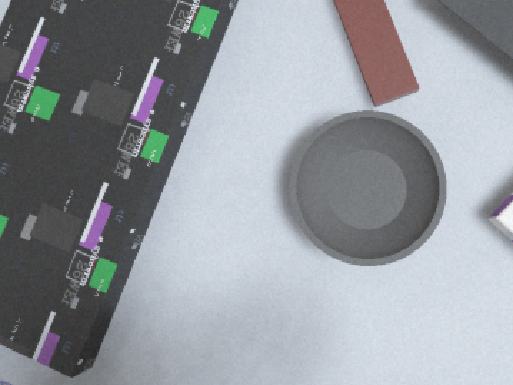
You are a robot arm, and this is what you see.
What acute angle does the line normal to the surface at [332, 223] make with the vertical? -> approx. 41°
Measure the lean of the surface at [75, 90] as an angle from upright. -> approx. 90°
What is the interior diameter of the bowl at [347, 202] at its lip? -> approx. 8 cm
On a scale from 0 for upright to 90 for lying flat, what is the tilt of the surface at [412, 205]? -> approx. 50°
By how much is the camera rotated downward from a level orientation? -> approx. 79°
